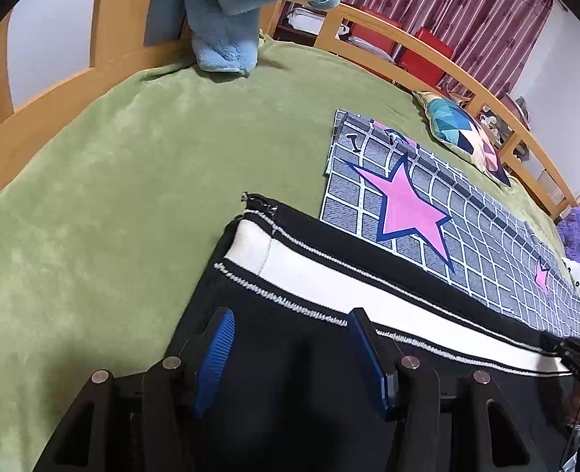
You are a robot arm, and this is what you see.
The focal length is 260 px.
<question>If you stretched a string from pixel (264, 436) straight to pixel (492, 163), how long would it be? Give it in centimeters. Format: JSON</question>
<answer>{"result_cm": 91.2}</answer>
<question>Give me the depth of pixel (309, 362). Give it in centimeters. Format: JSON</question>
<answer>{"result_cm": 13.6}</answer>
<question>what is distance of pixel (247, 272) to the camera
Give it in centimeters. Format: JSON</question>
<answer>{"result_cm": 14.5}</answer>
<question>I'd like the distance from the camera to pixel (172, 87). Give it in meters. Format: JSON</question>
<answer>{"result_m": 0.316}</answer>
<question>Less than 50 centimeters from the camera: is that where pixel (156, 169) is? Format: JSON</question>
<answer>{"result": true}</answer>
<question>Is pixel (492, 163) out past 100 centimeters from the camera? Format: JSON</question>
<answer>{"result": false}</answer>
